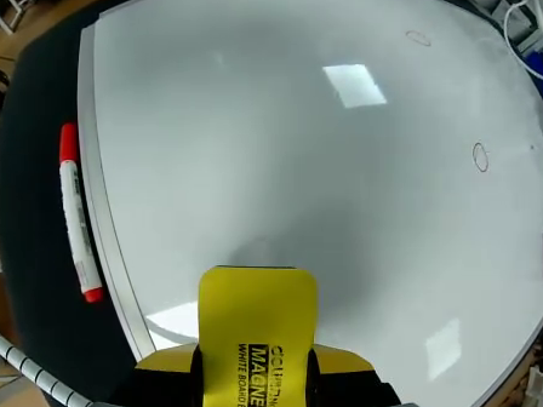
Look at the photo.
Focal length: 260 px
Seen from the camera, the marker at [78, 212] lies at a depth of 14 cm.
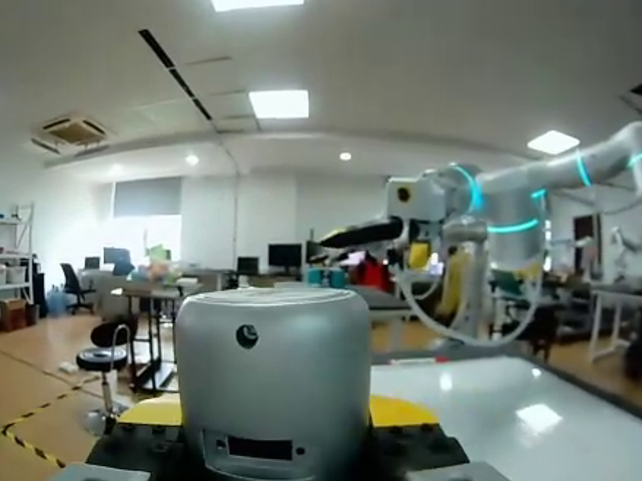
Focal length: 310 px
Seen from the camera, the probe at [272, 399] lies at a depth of 6 cm.
